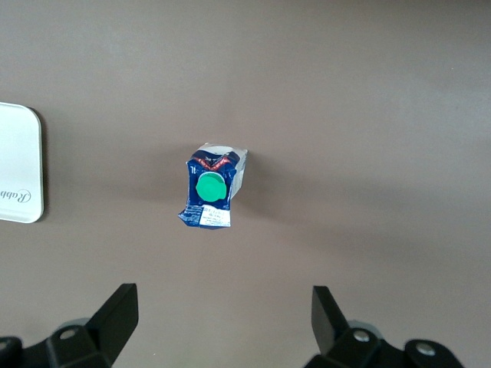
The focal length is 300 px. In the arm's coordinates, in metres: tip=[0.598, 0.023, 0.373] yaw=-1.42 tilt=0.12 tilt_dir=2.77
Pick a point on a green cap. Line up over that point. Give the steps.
Green cap: at (210, 187)
Going straight down, the gripper lands at: (251, 174)
Offset right in the image ≈ -0.036 m
Offset up in the image ≈ 0.023 m, ignoring height (the point only appears below the landing spot because of the viewpoint)
Image right, in the arm's axes = (cos(yaw), sin(yaw)) = (cos(-1.42), sin(-1.42)) = (0.150, -0.989)
Image up, in the arm's axes = (-sin(yaw), cos(yaw)) = (0.989, 0.150)
Move = offset right × image right + offset up × image up = -0.036 × (0.150, -0.989) + 0.023 × (0.989, 0.150) = (0.017, 0.039) m
Goal = tip + move = (0.598, 0.023) + (0.017, 0.039) = (0.615, 0.062) m
Length of the move = √(0.017² + 0.039²) = 0.043 m
Lined up before moving (within 0.02 m)? 0.043 ≥ 0.02, so no
